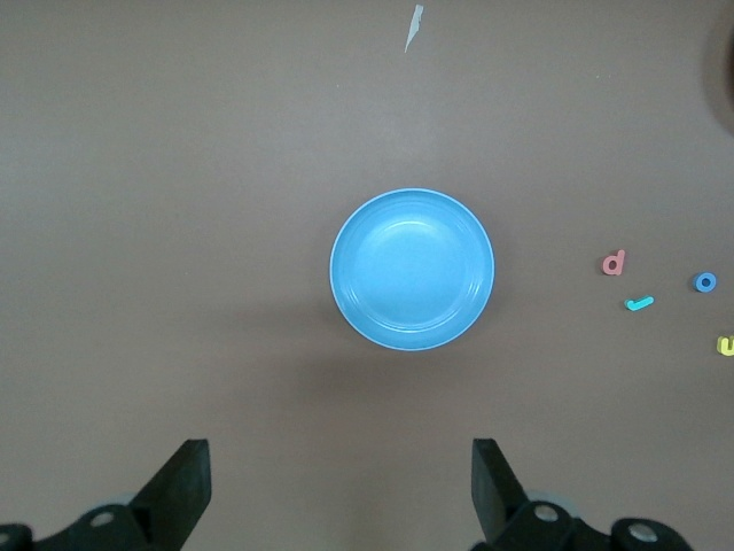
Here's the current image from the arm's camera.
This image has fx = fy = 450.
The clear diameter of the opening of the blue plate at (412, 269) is 18 centimeters.
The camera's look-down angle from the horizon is 82°.
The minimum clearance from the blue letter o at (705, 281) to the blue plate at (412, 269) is 26 centimeters.
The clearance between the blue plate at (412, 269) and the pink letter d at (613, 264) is 14 centimeters.
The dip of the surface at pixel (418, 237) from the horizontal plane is 1°.
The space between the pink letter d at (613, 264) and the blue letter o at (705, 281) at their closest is 9 centimeters.
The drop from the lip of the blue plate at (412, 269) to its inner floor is 2 centimeters.
